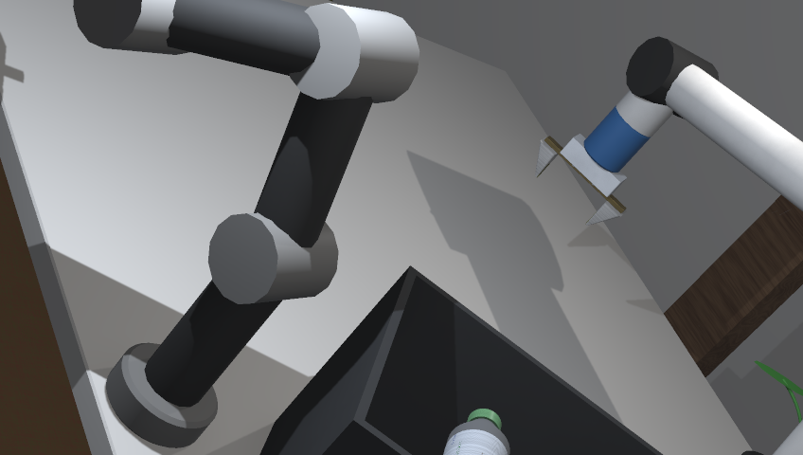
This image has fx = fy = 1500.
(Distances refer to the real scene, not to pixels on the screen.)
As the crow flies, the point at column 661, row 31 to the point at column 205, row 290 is 2.6 m.
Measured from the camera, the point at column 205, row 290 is 1.3 m away.
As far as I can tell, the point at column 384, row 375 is 1.4 m from the camera.
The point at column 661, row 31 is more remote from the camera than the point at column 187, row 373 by 2.4 m.
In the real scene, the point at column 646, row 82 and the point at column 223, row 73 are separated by 0.5 m, point to point.
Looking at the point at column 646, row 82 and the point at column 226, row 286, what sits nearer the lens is the point at column 226, row 286.
